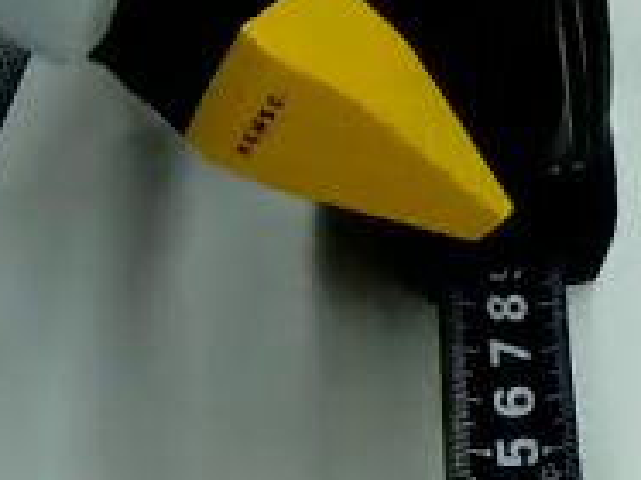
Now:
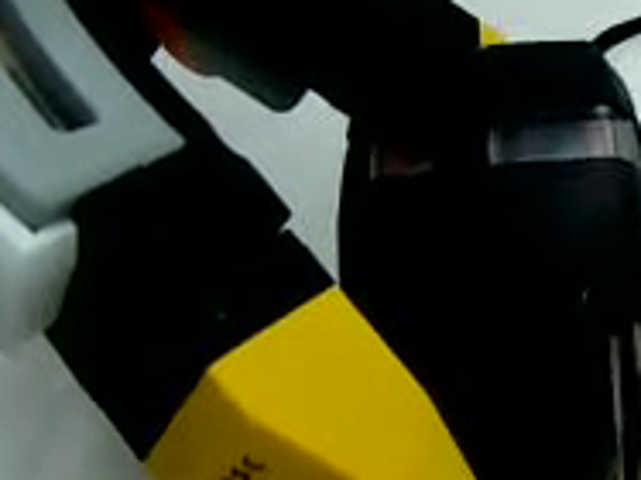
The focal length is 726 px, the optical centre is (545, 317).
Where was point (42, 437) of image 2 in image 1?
[57, 223]
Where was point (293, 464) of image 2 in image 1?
[309, 94]
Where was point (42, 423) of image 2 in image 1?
[55, 212]
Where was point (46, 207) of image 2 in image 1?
out of view
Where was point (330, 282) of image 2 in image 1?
out of view
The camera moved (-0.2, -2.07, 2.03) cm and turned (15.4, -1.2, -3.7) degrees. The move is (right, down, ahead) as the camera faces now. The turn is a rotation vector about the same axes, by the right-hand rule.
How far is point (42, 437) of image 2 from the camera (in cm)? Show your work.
In image 1: (57, 223)
Lens distortion: too large to triangulate
Estimated depth ≈ 16.0 cm
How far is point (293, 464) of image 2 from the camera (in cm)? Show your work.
In image 1: (309, 94)
Lens distortion: too large to triangulate
Estimated depth ≈ 7.1 cm
